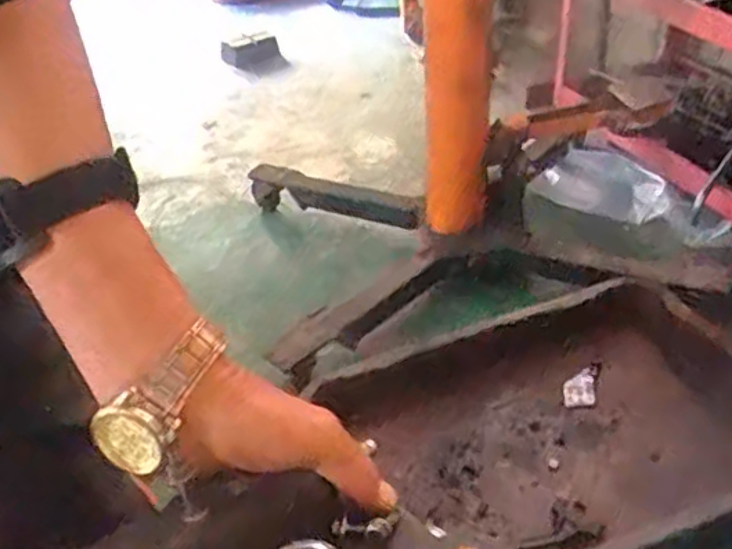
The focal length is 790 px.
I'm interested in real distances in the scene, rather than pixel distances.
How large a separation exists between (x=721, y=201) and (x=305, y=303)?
79.5 centimetres

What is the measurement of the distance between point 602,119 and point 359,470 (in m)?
1.23

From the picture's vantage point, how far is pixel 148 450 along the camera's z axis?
14.24 inches

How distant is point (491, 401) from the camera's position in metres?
1.20

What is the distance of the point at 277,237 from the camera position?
163.2 cm

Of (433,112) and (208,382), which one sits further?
(433,112)

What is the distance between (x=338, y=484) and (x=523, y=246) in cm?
110.4

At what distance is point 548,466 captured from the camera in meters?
1.13

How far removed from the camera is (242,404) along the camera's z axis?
363 mm

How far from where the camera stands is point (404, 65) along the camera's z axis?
2.29 metres

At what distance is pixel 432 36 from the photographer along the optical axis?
1289 mm

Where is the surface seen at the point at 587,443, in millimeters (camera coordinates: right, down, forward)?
(328, 250, 1162)

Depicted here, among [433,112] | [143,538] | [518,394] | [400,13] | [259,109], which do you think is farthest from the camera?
[400,13]

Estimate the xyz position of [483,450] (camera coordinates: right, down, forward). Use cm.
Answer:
(17.8, 26.5, 118.7)

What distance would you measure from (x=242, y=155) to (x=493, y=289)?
2.573 ft

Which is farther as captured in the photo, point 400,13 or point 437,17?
point 400,13

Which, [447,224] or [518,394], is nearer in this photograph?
[518,394]

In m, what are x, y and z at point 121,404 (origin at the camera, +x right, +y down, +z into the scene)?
(-0.110, 0.058, 0.356)

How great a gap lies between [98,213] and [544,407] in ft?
3.08

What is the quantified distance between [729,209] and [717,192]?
0.131 feet

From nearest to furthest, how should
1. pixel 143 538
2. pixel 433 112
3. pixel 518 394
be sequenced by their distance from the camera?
1. pixel 143 538
2. pixel 518 394
3. pixel 433 112

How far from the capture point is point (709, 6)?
1.39 metres

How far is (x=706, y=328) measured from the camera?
125.6cm
